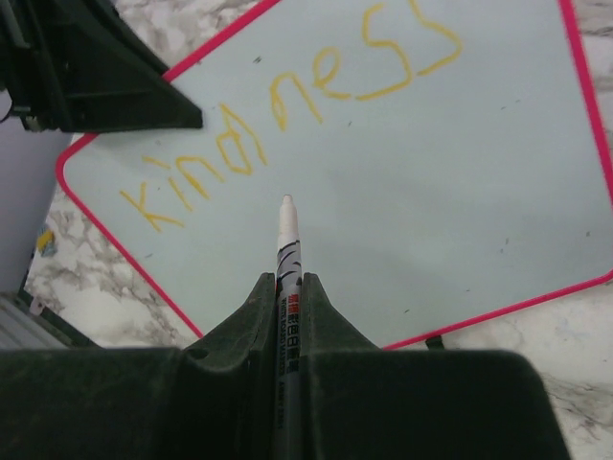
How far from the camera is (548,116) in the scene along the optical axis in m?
0.223

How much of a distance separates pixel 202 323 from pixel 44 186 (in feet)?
1.642

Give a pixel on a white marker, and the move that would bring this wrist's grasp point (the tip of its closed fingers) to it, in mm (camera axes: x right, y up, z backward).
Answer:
(287, 240), offset (-3, 16, -8)

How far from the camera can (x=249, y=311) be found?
104mm

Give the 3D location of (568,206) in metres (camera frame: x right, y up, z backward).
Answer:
(0.174, 0.017, -0.249)

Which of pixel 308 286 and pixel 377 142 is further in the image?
pixel 377 142

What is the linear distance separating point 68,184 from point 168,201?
8.0 centimetres

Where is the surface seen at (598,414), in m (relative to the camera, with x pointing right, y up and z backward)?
(0.219, -0.138, -0.282)

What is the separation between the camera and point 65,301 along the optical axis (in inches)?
22.36

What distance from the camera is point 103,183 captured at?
0.284 m

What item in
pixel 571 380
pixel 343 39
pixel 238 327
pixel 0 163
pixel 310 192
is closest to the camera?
pixel 238 327

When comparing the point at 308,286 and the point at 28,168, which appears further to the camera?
the point at 28,168

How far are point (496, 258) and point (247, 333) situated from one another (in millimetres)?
241

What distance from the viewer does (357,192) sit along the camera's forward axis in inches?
10.32

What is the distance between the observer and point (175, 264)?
31.4cm

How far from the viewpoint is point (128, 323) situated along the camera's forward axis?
50.4 centimetres

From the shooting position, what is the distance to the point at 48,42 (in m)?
0.210

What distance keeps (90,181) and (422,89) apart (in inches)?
9.73
